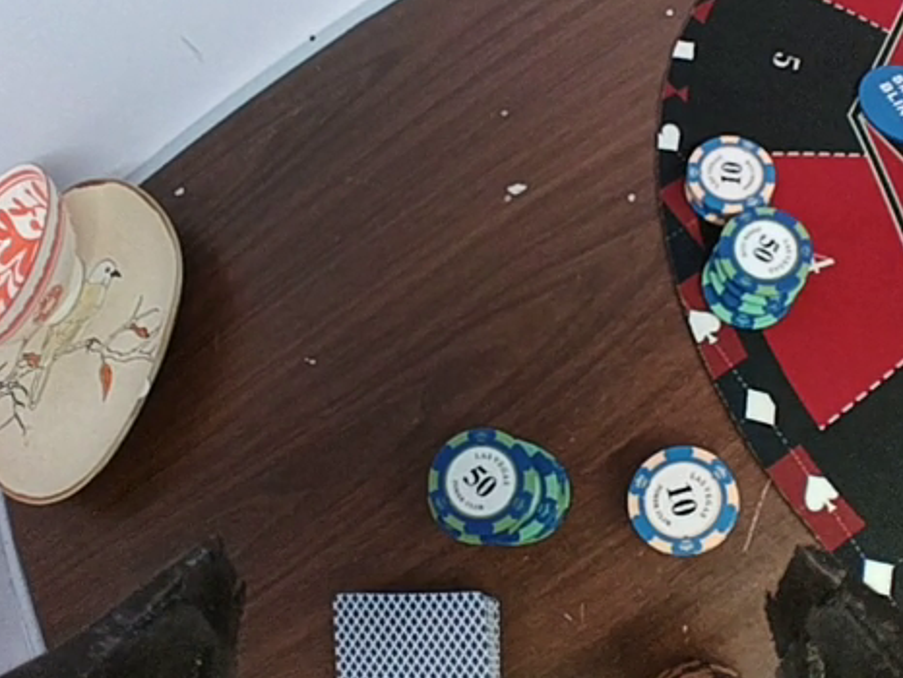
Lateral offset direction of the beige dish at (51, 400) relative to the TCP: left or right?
My answer: left.

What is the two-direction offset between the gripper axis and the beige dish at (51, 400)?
Go 10.5 in to the left and 4.8 in down.

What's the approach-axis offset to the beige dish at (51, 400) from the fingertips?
Roughly 7.4 in ahead of the tips.

